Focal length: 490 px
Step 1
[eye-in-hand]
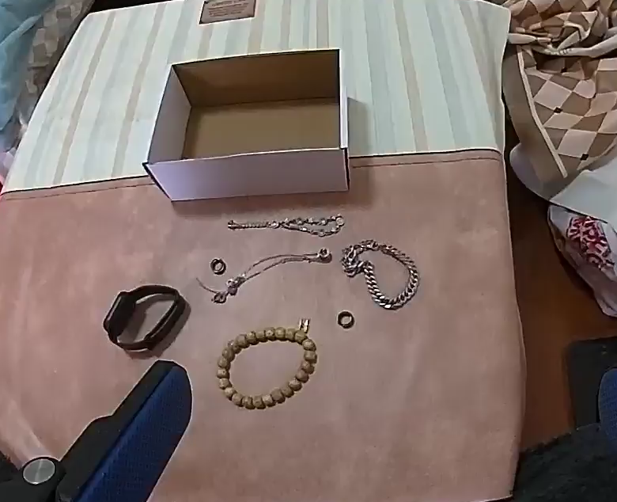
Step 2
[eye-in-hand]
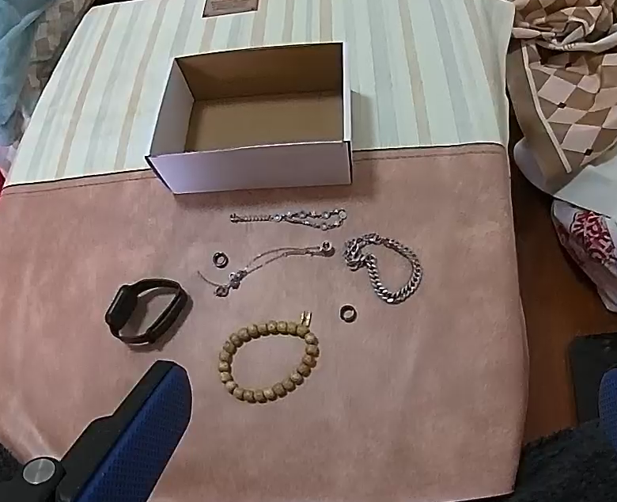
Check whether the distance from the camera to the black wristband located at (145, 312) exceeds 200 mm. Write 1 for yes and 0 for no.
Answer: 1
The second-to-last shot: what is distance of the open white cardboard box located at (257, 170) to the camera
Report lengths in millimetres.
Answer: Around 412 mm
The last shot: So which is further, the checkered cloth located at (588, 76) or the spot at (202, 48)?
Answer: The checkered cloth located at (588, 76)
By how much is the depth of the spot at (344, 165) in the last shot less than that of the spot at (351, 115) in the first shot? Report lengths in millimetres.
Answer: 65 mm
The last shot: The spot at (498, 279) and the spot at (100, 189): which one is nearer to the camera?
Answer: The spot at (498, 279)
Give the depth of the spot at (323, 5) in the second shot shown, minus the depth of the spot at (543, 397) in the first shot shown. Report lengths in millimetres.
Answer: -196 mm
